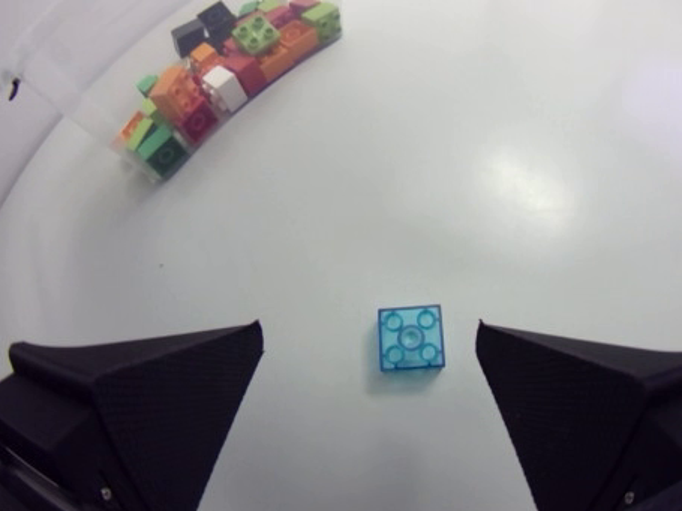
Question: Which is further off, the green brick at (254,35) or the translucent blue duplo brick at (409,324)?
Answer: The green brick

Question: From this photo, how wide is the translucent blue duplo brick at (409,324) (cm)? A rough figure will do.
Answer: Roughly 3 cm

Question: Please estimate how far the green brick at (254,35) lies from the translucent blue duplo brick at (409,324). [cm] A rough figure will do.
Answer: Roughly 24 cm

